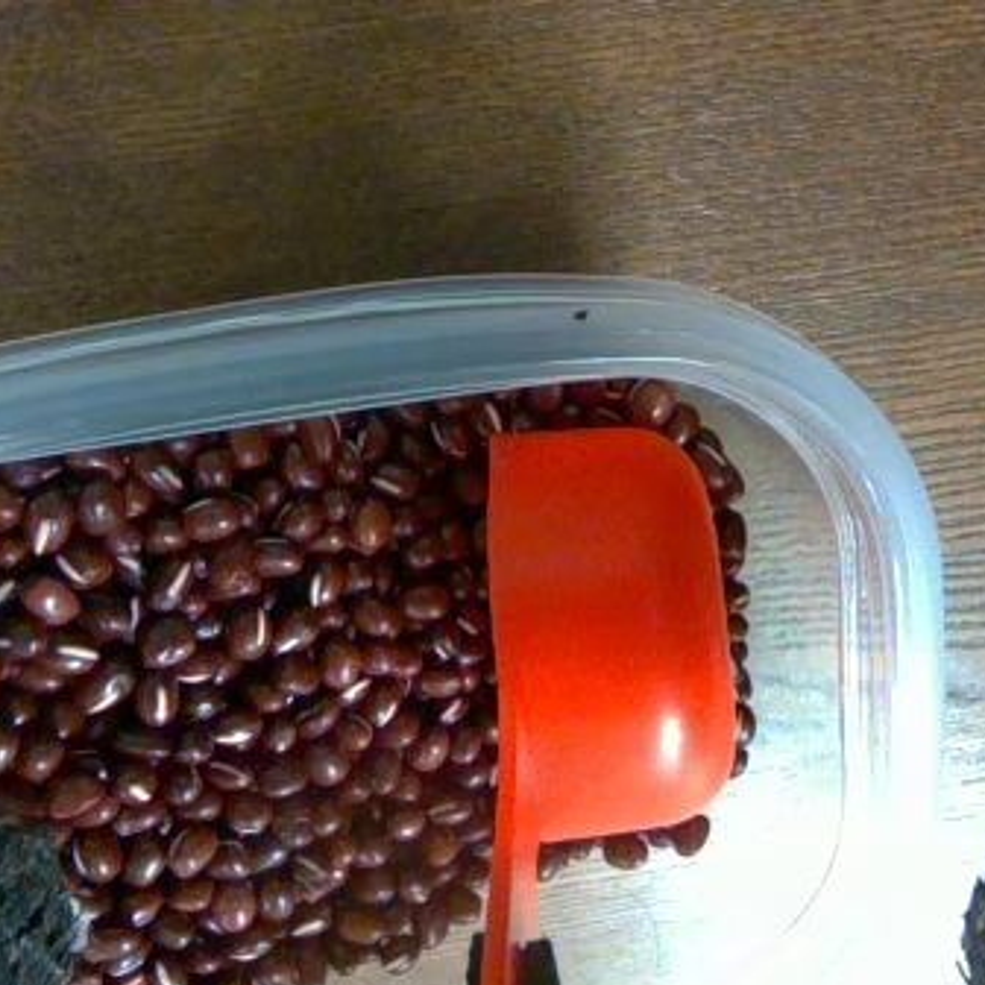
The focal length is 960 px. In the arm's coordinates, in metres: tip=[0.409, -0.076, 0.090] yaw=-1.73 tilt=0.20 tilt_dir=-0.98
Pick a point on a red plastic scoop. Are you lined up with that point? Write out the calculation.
Red plastic scoop: pixel (602, 537)
Where the gripper would land: (484, 663)
Error right in the image ≈ 0.015 m
Error up in the image ≈ 0.023 m
Image right, in the arm's axes = (cos(yaw), sin(yaw)) = (cos(-1.73), sin(-1.73)) = (-0.159, -0.987)
Image up, in the arm's axes = (-sin(yaw), cos(yaw)) = (0.987, -0.159)
Move = error right × image right + error up × image up = 0.015 × (-0.159, -0.987) + 0.023 × (0.987, -0.159) = (0.020, -0.018) m
Goal = tip + move = (0.409, -0.076) + (0.020, -0.018) = (0.429, -0.094) m
Distance to move = √(0.020² + (-0.018)²) = 0.027 m
Lined up (within 0.02 m)? 0.027 ≥ 0.02, so no
